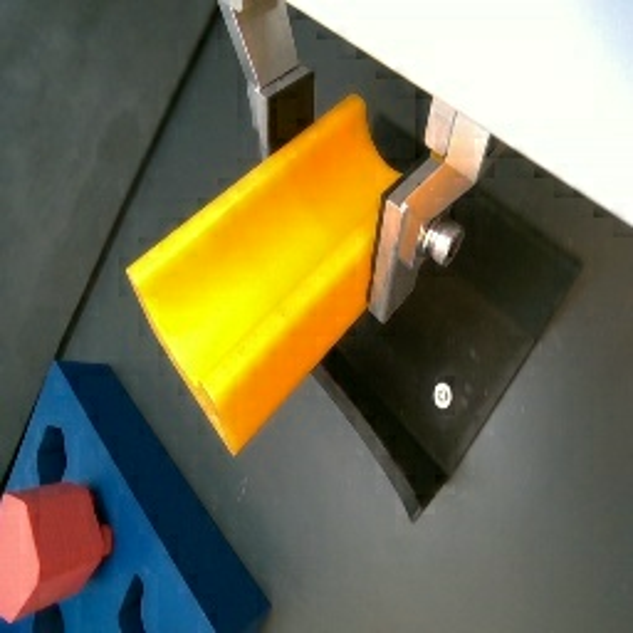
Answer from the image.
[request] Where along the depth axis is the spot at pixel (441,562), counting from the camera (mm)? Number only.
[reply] 214
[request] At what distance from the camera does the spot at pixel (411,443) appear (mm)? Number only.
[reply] 208
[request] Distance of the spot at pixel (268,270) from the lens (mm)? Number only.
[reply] 131
